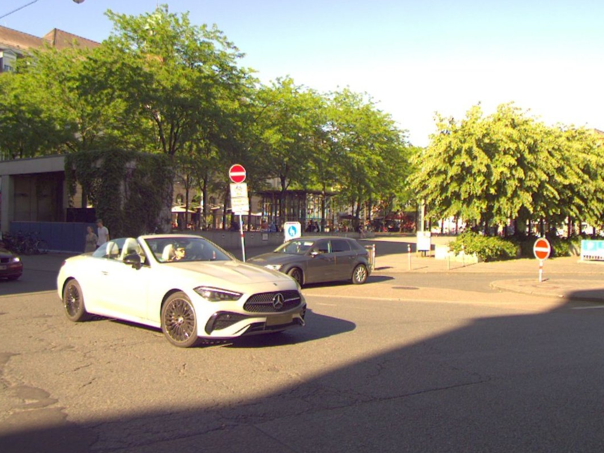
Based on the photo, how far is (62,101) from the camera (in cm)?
3924

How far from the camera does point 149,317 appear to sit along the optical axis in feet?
23.6

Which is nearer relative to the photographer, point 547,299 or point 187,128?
point 547,299

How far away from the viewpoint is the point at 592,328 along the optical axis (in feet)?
29.9

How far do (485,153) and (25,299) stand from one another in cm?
2178

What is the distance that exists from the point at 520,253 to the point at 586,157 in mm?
9457

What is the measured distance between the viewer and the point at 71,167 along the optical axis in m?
28.1

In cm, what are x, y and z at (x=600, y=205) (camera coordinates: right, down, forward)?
(1801, -120, 3641)

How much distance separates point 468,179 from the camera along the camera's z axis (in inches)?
1049

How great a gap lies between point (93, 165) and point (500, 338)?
22.7 meters

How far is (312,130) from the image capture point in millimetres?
45926

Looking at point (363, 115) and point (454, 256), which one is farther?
point (363, 115)

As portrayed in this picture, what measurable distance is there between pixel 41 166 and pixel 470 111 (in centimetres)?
2187

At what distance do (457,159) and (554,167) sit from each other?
9.19 meters

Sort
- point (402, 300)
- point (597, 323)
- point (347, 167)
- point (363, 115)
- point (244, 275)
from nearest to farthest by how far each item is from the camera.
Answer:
point (244, 275) < point (597, 323) < point (402, 300) < point (347, 167) < point (363, 115)

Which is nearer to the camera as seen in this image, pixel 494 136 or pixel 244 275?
pixel 244 275

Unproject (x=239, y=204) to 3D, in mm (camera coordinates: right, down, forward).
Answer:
(-2128, -701, 18704)

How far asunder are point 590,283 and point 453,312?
705cm

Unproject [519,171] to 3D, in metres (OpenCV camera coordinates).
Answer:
(9.67, -2.39, 26.45)

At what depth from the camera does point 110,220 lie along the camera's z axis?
25.4 metres

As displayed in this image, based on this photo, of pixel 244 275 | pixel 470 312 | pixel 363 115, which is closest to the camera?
pixel 244 275

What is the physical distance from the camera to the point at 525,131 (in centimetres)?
2911

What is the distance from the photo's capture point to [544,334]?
853 cm
